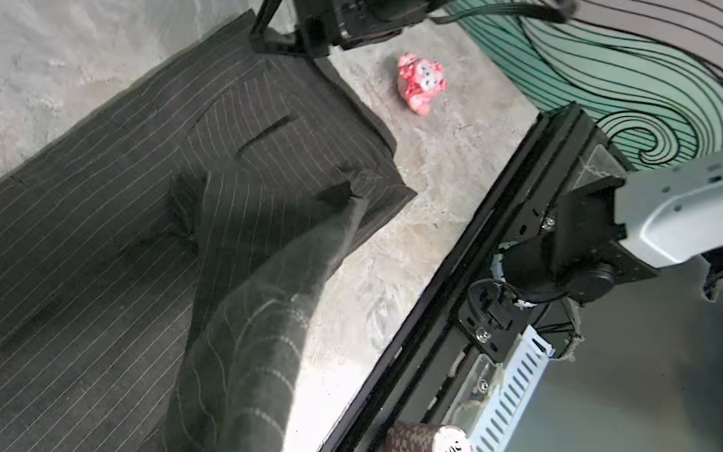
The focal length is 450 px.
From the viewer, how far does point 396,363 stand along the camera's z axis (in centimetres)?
47.0

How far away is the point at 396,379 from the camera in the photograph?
0.461 meters

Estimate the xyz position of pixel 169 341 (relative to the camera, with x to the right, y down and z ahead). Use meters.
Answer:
(-0.161, 0.092, 0.348)

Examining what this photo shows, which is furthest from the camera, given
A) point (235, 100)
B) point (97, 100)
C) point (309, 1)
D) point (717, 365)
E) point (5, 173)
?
point (717, 365)

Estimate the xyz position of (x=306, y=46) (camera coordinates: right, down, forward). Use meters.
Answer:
(-0.040, -0.113, 0.306)

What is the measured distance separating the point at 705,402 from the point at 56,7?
86.9cm

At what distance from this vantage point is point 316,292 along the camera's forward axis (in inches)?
4.91

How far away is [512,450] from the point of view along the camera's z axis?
0.498 meters

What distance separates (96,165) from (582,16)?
2.113 ft

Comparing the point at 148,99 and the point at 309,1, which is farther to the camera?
the point at 148,99

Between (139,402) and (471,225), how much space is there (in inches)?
16.32

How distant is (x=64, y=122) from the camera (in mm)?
362

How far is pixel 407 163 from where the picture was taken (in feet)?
1.833

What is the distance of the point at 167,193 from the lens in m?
0.379

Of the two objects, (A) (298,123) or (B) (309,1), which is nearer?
(B) (309,1)

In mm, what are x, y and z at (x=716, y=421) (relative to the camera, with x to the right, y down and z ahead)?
(421, 227, 676)

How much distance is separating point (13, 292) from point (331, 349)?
280 millimetres

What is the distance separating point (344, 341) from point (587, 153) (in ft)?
1.562

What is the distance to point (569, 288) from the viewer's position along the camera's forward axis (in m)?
0.472

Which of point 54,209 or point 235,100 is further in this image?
point 235,100

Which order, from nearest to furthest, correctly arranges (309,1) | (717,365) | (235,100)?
1. (309,1)
2. (235,100)
3. (717,365)

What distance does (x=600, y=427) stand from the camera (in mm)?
571

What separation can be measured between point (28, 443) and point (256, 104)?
35.3cm
